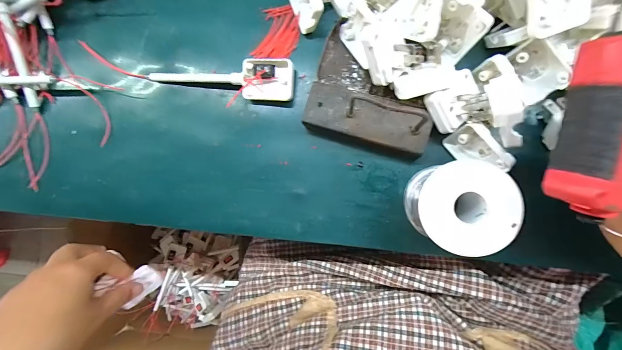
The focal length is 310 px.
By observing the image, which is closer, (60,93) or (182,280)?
(60,93)

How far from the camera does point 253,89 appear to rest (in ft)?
0.975

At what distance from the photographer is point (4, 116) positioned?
1.166ft

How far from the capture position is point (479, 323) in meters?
0.329

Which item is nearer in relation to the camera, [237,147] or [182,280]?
[237,147]

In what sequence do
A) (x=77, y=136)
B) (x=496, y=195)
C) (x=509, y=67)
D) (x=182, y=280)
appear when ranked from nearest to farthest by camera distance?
(x=496, y=195) → (x=509, y=67) → (x=77, y=136) → (x=182, y=280)

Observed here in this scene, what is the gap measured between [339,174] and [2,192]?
1.246 ft

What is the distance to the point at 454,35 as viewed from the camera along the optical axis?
0.252m

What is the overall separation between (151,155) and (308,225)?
0.181 m

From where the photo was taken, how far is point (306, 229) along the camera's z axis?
295mm

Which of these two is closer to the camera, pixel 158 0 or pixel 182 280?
pixel 158 0

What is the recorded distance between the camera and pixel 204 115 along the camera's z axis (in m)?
0.314

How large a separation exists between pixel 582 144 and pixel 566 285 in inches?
8.95

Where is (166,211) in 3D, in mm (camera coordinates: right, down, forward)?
(-149, 38, 317)

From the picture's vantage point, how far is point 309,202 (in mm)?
294

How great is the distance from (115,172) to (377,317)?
1.042ft

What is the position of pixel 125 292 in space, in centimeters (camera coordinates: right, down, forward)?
(-19.0, 12.1, 31.5)

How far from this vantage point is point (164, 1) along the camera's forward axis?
326mm

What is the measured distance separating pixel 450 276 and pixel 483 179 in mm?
144

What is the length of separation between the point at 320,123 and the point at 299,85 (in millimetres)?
56

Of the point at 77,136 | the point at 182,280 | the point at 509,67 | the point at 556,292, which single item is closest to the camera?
the point at 509,67

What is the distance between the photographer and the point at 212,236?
723mm

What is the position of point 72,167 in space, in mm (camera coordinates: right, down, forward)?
(-259, -8, 334)
